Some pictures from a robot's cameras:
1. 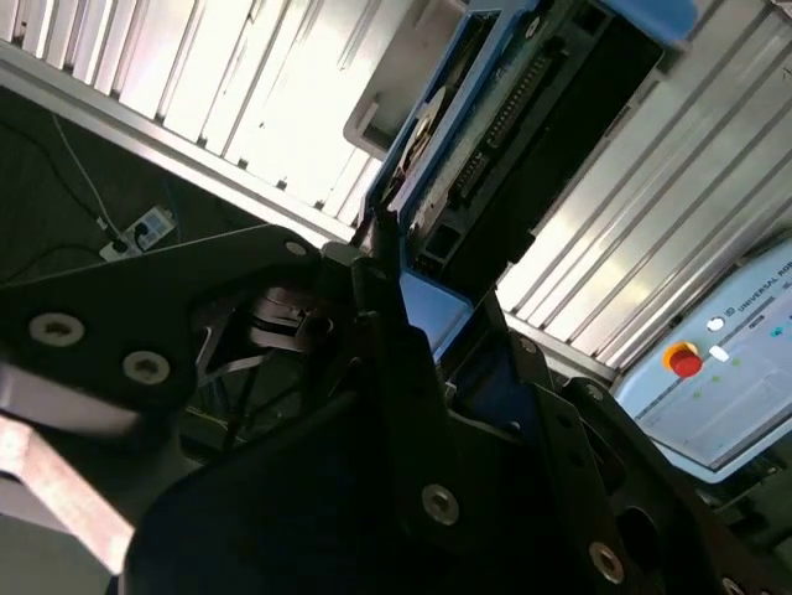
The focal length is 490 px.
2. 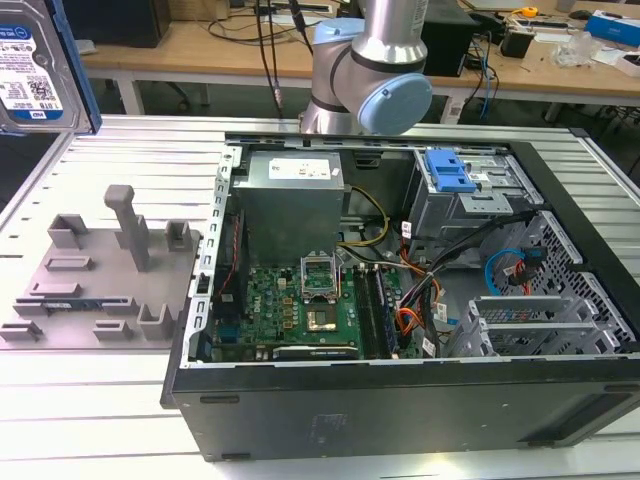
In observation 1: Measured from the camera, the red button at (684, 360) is fifty-one centimetres away.
